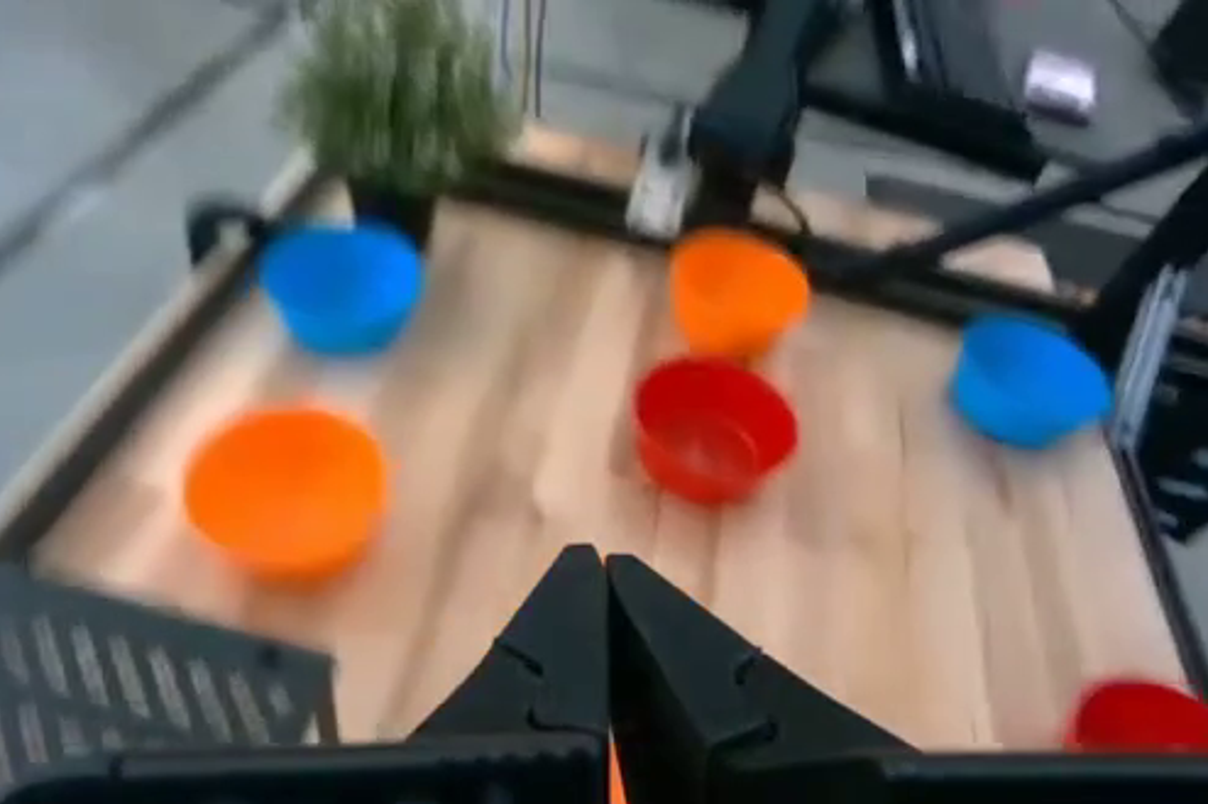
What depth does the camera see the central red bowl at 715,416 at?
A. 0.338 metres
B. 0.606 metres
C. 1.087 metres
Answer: B. 0.606 metres
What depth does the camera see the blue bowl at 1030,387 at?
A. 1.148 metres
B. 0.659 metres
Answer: B. 0.659 metres
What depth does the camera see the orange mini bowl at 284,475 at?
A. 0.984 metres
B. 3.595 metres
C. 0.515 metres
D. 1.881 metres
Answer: C. 0.515 metres
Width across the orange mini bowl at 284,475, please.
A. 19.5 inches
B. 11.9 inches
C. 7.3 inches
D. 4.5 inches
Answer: D. 4.5 inches
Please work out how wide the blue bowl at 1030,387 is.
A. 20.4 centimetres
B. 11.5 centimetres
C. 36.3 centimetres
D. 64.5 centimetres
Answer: B. 11.5 centimetres
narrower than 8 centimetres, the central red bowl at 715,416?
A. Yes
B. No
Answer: B. No
